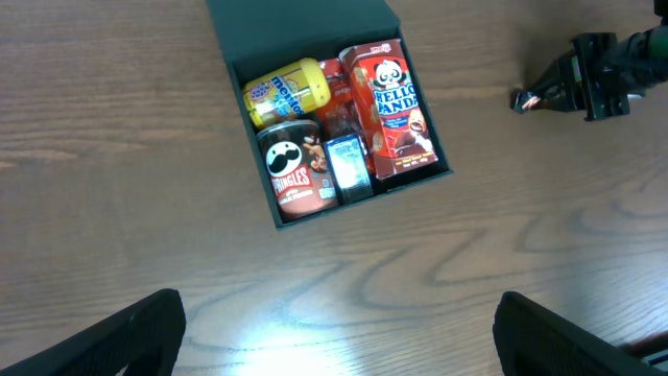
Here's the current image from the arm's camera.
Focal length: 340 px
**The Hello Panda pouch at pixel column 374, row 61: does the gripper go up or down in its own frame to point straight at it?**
To aim directly at the Hello Panda pouch at pixel column 374, row 61, the end effector must shift, in its own frame, up.

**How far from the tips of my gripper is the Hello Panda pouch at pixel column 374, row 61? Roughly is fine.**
The fingertips are 31 cm from the Hello Panda pouch at pixel column 374, row 61.

